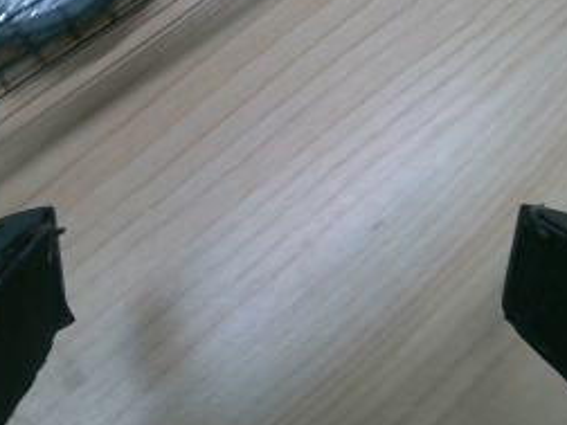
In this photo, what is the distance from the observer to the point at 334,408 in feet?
0.382

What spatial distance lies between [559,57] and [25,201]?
0.523 feet

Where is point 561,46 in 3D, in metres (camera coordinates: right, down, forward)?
(0.079, -0.048, 0.148)

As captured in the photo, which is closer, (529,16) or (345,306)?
(345,306)

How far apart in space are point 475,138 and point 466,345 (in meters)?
0.055

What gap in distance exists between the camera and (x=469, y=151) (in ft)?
0.451

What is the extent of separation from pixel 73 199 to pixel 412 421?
10.5 cm

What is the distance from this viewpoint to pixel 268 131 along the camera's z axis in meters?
0.141

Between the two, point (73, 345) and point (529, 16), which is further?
point (529, 16)

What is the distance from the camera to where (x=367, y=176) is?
0.135 meters

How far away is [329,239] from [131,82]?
78 mm

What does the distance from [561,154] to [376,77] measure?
0.172 feet

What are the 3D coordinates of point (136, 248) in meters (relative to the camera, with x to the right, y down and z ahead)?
(-0.040, 0.010, 0.130)

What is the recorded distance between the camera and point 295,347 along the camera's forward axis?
121 mm

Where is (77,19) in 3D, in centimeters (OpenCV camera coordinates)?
(-6.7, -6.3, 15.0)

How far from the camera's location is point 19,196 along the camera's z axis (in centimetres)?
13.6

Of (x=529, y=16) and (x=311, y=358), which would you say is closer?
(x=311, y=358)

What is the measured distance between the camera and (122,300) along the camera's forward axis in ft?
0.411

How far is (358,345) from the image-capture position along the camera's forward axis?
121 millimetres

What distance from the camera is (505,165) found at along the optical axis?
0.136m
